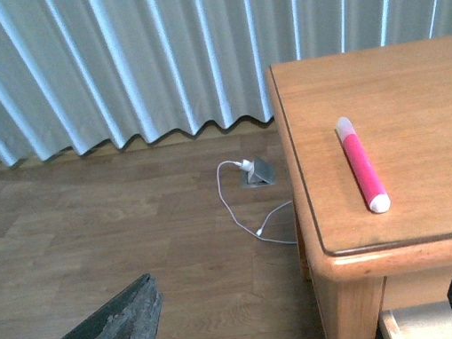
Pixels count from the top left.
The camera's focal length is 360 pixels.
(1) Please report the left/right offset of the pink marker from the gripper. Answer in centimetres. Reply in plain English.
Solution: 7.8 cm right, roughly.
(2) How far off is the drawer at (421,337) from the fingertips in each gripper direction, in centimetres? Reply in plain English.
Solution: To get to the drawer at (421,337): 17.4 cm right, 25.6 cm down and 20.7 cm forward.
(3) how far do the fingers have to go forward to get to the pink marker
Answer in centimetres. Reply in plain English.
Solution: About 16.9 cm, forward only.
